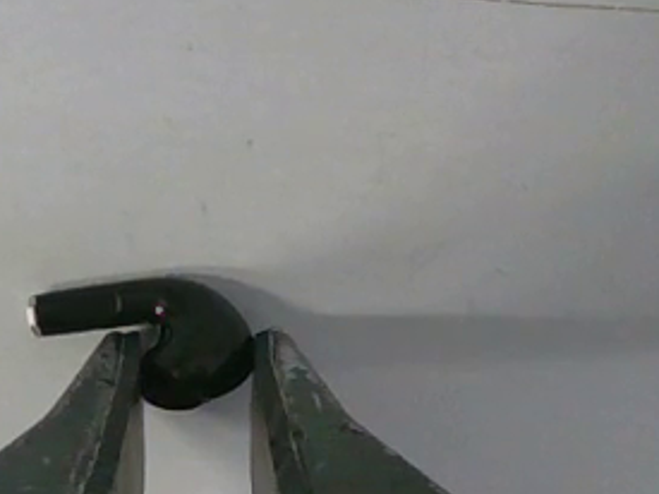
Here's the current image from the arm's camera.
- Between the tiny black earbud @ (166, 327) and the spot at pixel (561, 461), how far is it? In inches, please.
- ~2.7 in
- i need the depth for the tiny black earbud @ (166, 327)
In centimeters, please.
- ~14.5 cm
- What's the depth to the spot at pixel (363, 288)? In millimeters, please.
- ~152 mm
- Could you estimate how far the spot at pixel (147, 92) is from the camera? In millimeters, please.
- ~136 mm
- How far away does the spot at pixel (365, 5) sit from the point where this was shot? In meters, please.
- ~0.136 m
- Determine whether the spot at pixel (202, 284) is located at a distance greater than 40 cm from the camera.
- no
